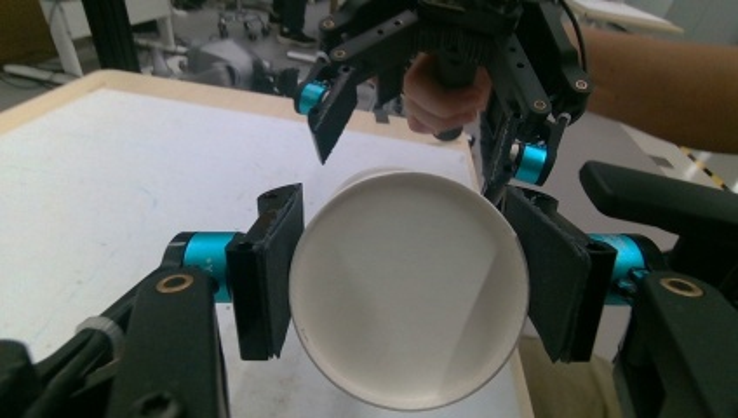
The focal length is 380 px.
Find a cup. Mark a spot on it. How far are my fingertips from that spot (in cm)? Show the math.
Where the fingertips would meet: at (401, 233), depth ≈ 11.4 cm
Cup: at (408, 274), depth ≈ 8.8 cm
Forward = object depth − fingertip depth = 8.8 − 11.4 = -2.6 cm
Right of the fingertips ≈ -0.1 cm
Down from the fingertips ≈ 0.8 cm
Total distance = √(forward² + right² + down²) = √((-2.6)² + (-0.1)² + 0.8²) = 2.7 cm
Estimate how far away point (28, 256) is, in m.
0.272
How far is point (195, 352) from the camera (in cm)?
5.3
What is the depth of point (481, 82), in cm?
22.6
